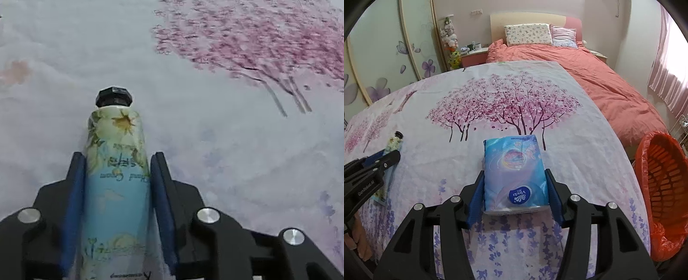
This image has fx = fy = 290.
### Measure pixel (286, 2) to the flowered hand cream tube at (118, 223), straight line. [millimetres] Leave out the unit.
257

### Based on this photo, what's the distance between pixel (184, 170) and pixel (298, 45)? [millimetres] Leave out the unit.
150

### For this image, determine the depth of the flowered hand cream tube at (118, 223). [millimetres] Leave out the unit.
97

### Looking at this photo, what's the depth of pixel (184, 170)? [millimetres] Leave out the unit.
136

### how much further back is pixel (276, 139) compared to pixel (186, 223)
[millimetres] Leave out the unit.
76

### How far is pixel (86, 275) from where the picture was taken? [millimetres] Leave out the unit.
92

### How much is the distance from pixel (86, 275) to pixel (276, 139)? [millimetres] Leave out the unit.
119

### Pixel (286, 2) vs pixel (167, 175): how much deeper into the scene is the first? [millimetres] Leave out the unit.
141

